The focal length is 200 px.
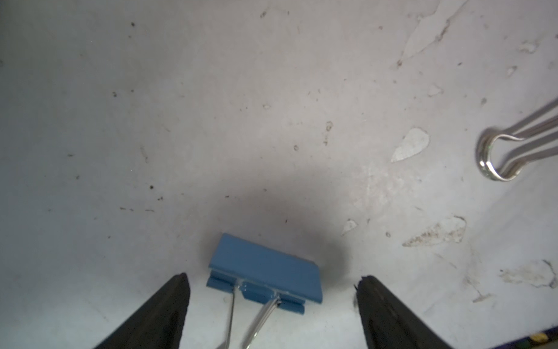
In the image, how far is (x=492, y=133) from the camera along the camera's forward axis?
9.4 cm

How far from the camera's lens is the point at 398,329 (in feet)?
0.231

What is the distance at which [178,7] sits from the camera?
3.22 inches

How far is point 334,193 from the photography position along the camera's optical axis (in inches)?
3.93

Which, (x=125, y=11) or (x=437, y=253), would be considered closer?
(x=125, y=11)

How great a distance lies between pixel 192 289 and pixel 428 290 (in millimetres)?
128

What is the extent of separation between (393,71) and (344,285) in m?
0.101

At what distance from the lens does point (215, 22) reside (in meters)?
0.083

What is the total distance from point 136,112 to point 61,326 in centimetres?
12.6

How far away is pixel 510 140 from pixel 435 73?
4.7 cm

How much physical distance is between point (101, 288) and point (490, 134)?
0.208 metres

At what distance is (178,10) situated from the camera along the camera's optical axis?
82 millimetres

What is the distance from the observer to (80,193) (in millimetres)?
99

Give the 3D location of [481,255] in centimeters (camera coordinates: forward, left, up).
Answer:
(10.8, -10.5, -3.9)

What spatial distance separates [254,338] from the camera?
119 mm

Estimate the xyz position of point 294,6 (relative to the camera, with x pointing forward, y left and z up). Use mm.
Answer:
(82, -6, 64)

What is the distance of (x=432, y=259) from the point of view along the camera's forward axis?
108 mm

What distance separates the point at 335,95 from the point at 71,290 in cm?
16.7

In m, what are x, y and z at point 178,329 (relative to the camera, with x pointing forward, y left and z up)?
(0.090, 0.044, -0.064)
